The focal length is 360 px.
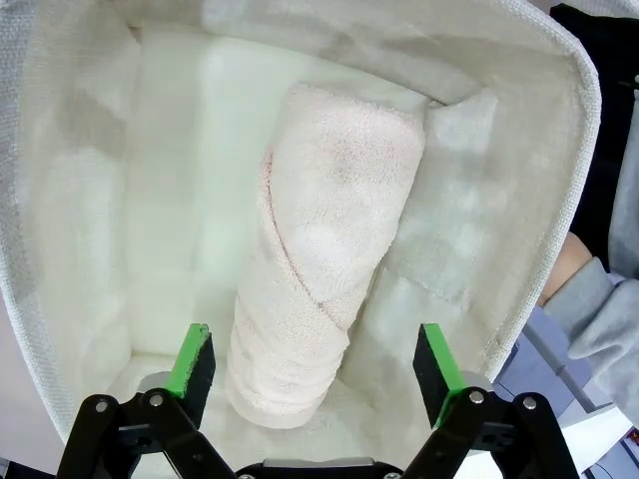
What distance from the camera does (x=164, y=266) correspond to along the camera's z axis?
0.232 m

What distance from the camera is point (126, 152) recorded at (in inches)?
7.59

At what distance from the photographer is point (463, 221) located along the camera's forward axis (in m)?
0.195

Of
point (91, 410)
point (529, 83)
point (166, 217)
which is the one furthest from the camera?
point (166, 217)

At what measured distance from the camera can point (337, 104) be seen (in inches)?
6.39

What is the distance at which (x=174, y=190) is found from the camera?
210mm

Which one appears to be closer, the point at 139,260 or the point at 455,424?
the point at 455,424

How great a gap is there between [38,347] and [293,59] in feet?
0.635

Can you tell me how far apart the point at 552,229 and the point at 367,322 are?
0.543ft

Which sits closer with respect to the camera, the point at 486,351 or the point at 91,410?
the point at 91,410

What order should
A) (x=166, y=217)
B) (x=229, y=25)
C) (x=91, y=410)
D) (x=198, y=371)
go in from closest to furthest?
1. (x=91, y=410)
2. (x=198, y=371)
3. (x=229, y=25)
4. (x=166, y=217)

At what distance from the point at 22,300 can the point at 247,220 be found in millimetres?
147

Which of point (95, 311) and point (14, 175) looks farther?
point (95, 311)

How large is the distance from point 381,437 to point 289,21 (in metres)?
0.274

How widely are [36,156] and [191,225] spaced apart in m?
0.122

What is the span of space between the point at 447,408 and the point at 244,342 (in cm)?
13.8

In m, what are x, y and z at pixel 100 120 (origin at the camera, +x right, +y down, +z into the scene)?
(-0.114, -0.066, 0.156)

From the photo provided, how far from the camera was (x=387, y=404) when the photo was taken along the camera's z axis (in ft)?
0.818

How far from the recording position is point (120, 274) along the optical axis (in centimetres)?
21.8

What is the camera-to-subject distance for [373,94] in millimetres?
203

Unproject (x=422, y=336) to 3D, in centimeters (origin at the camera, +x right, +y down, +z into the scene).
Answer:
(3.8, 3.4, 13.0)

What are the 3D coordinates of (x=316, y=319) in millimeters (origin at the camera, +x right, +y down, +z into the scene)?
(-2, 39, 189)

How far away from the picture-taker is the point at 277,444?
0.224 meters
